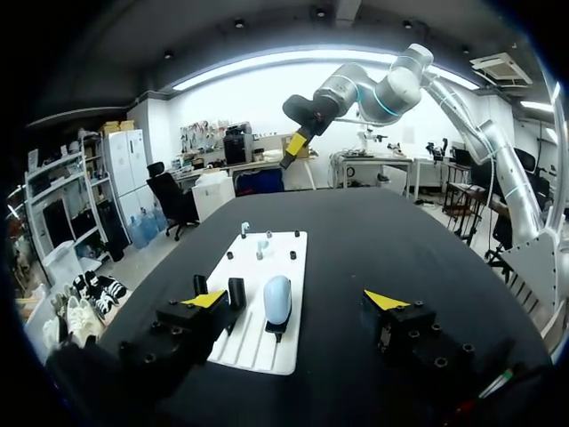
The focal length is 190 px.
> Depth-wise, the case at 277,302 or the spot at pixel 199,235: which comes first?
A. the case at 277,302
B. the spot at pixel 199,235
A
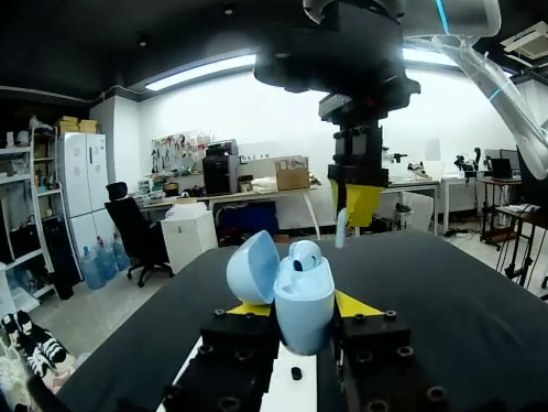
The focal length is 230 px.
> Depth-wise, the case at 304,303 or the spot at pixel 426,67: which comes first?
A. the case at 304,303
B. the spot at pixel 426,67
A
